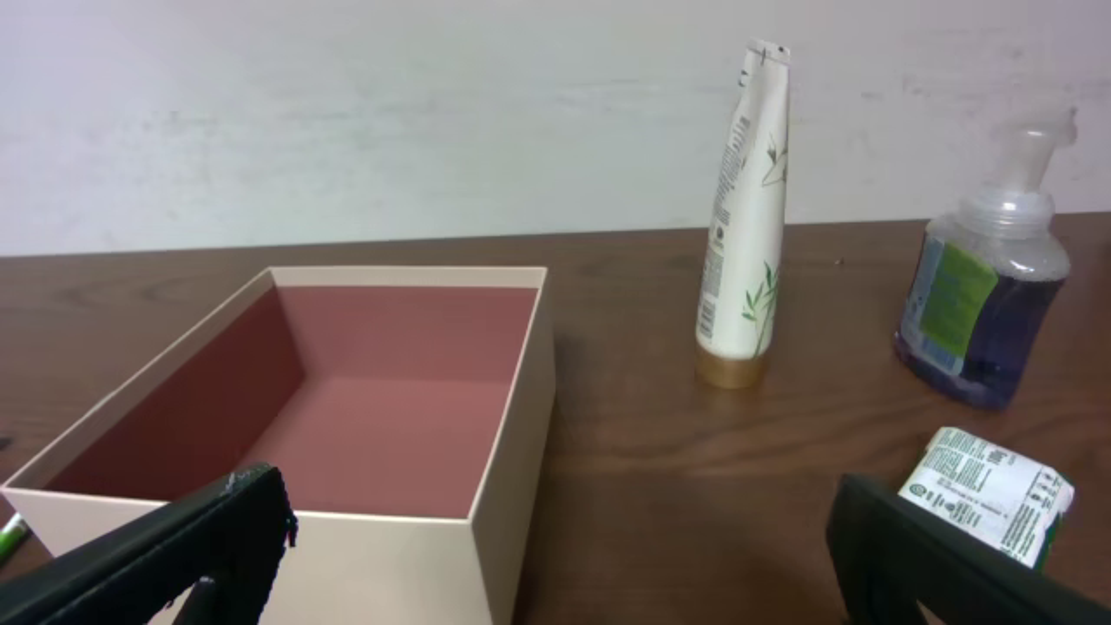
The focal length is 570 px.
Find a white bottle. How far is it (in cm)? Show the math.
Position in the image: (747, 224)
Edge pixels: (726, 385), (772, 44)
Apparent size = √((772 − 726)² + (385 − 44)²) = 344 px
Real size ≈ 20.3 cm
Distance = focal length × real size / apparent size = 570 × 20.3 / 344 = 33.6 cm
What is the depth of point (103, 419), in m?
0.251
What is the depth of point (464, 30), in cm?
51.2
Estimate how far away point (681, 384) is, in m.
0.382
